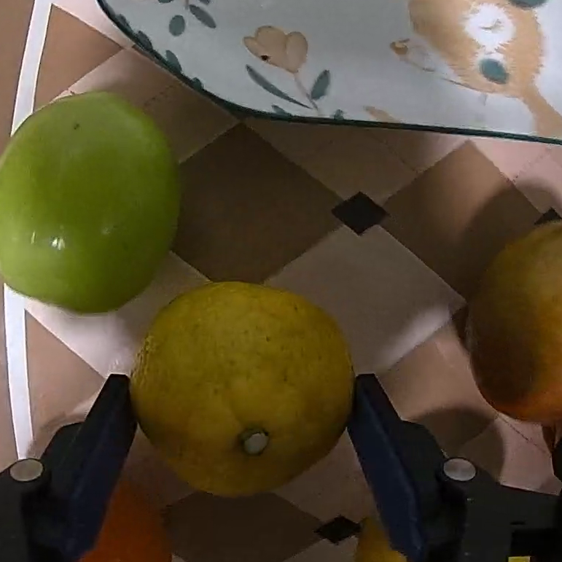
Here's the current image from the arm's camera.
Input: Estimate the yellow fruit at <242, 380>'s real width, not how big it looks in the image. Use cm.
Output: Somewhere near 5.2 cm.
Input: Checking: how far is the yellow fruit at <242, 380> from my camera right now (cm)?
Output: I'd say 9.0 cm.
